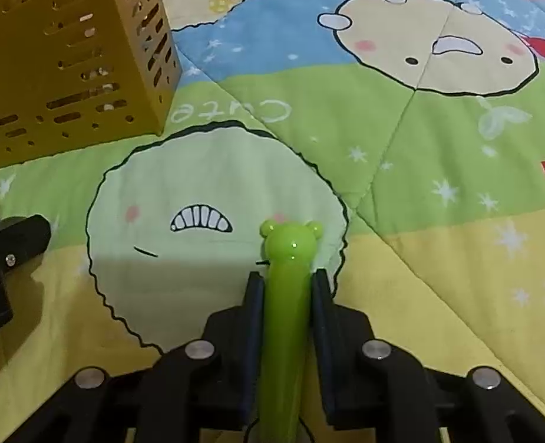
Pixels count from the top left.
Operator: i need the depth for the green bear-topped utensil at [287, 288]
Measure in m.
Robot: around 0.116 m
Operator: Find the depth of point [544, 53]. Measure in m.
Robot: around 0.177 m
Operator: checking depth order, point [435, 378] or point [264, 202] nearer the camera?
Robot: point [435, 378]
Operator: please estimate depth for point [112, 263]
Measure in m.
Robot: around 0.140 m
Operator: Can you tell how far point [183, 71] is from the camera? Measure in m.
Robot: around 0.221 m
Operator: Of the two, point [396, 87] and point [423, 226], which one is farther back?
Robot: point [396, 87]
